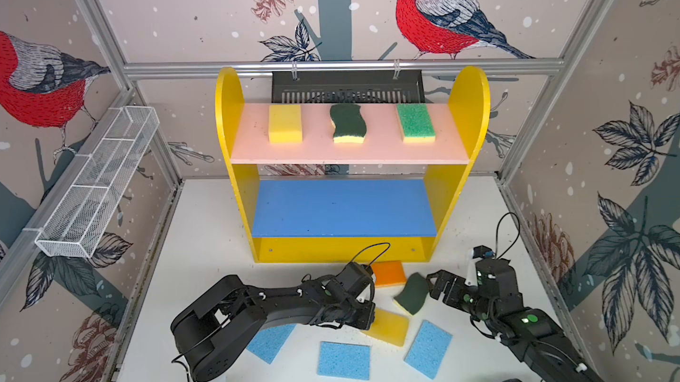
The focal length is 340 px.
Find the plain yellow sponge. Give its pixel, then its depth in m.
(285, 122), 0.735 m
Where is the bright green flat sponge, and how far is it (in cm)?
(415, 120), 75.2 cm
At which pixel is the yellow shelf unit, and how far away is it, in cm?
(283, 220), 93.2 cm
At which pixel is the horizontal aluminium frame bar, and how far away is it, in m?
(128, 66), 0.935 m
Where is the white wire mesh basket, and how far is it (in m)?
(79, 218), 0.726 m
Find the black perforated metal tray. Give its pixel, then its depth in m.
(365, 87), 1.086 m
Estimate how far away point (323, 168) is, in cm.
125.8
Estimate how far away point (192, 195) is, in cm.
120.6
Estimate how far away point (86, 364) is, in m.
0.813
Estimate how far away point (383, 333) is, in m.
0.873
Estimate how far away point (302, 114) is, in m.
0.779
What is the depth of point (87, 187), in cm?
77.2
